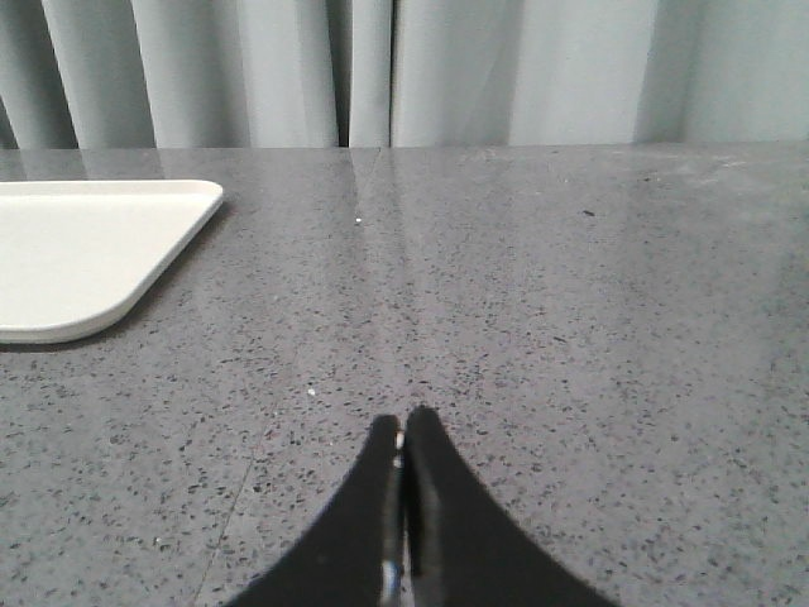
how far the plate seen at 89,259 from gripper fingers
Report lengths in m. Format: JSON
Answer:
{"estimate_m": 0.336}
